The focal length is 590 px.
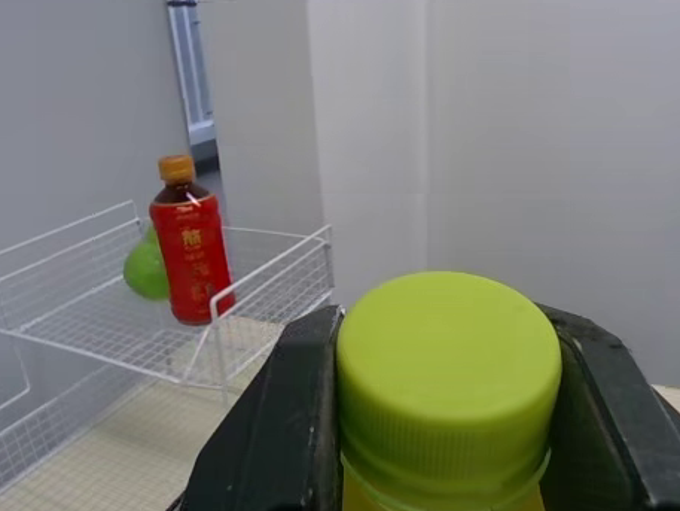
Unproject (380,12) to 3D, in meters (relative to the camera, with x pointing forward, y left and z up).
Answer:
(0.877, -0.061, 0.363)

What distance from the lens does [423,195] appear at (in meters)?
1.088

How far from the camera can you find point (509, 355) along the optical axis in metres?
0.076

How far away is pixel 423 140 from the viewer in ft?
3.435

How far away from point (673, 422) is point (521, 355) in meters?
0.019

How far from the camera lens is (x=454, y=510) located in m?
0.075

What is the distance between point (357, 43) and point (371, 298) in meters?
0.824

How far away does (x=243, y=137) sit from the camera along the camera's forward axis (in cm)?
87.6

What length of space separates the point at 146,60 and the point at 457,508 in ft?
3.152

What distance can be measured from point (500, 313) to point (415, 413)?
2.2cm

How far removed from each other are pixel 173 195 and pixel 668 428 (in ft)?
1.560

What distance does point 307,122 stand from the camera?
81.7 centimetres

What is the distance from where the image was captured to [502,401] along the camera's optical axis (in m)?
0.070

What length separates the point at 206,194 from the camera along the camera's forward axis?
0.512 meters

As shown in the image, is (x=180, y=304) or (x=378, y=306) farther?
(x=180, y=304)

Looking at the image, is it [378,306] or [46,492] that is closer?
[378,306]

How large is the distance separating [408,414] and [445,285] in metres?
0.026

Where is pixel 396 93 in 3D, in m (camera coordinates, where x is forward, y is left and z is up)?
(0.948, -0.093, 0.262)

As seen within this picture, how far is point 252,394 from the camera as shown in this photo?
7.3 cm

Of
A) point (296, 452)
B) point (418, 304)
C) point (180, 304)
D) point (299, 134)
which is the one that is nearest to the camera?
point (296, 452)

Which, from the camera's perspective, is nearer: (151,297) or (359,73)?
(151,297)

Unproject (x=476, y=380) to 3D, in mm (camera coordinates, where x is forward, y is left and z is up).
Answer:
(73, -17, -16)

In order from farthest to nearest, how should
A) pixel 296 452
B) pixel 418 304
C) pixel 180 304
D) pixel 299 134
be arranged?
pixel 299 134 > pixel 180 304 > pixel 418 304 > pixel 296 452
